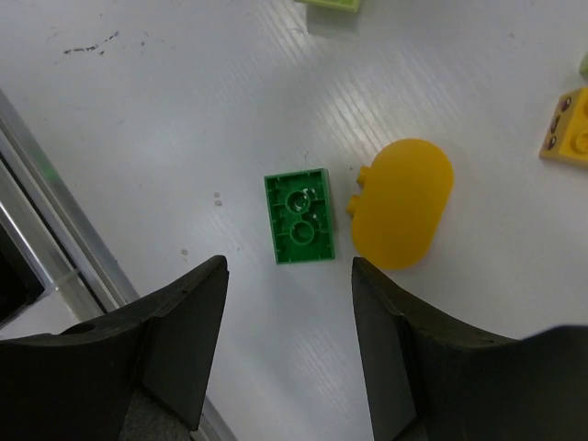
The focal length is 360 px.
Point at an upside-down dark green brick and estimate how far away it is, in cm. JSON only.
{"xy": [299, 217], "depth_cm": 18.9}
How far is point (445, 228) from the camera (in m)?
0.20
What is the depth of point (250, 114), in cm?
20.7
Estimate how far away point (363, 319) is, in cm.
11.8
